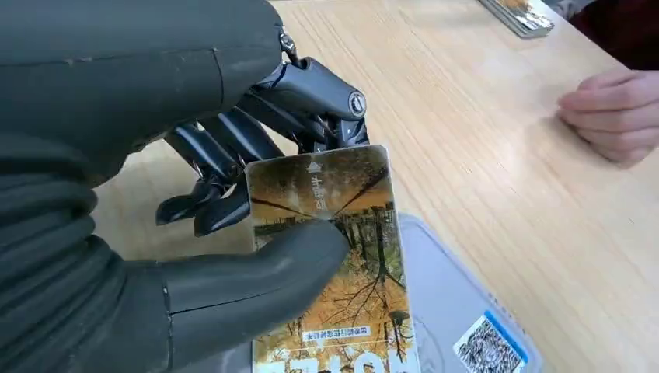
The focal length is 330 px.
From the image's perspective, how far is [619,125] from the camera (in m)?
0.285

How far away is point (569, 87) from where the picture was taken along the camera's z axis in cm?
37.3

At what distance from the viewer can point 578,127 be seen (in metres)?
0.314

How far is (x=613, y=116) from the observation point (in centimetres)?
28.7

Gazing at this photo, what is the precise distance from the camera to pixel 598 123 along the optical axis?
29.7 centimetres

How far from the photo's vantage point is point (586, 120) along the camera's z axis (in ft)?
0.997

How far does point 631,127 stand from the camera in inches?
11.08

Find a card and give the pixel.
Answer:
(359, 291)
